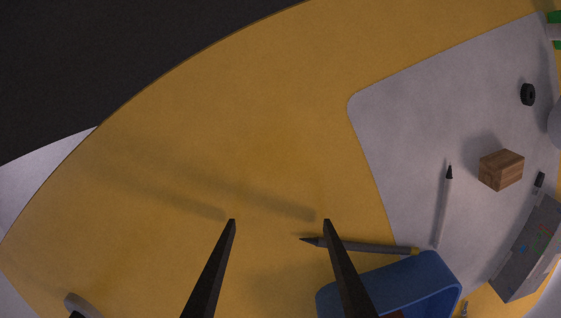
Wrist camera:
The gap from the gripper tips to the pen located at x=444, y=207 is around 147 mm.
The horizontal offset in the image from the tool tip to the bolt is 300 mm right.
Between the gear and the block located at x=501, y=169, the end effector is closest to the block.
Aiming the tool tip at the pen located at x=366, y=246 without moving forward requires 74 mm right and 25 mm down.
